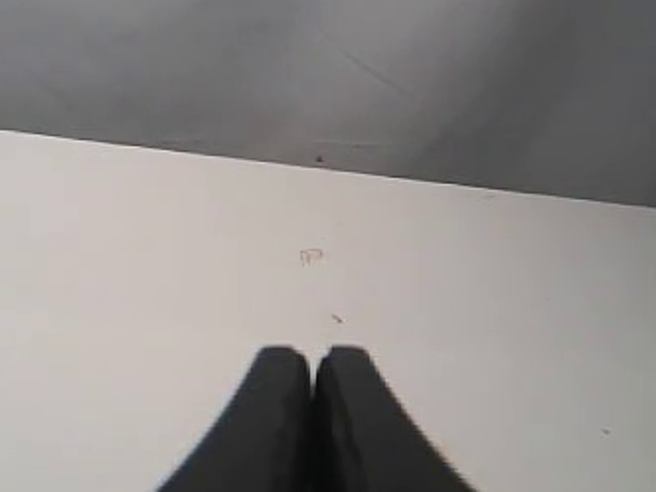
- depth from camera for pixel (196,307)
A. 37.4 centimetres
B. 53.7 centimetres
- B
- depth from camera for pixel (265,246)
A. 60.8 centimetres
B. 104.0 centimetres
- A
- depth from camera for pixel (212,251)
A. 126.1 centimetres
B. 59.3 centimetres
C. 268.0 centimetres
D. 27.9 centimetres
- B
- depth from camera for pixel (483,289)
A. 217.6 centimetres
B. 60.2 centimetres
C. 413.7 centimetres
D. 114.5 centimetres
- B
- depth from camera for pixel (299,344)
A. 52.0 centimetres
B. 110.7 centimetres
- A
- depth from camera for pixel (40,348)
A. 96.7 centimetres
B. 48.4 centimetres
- B
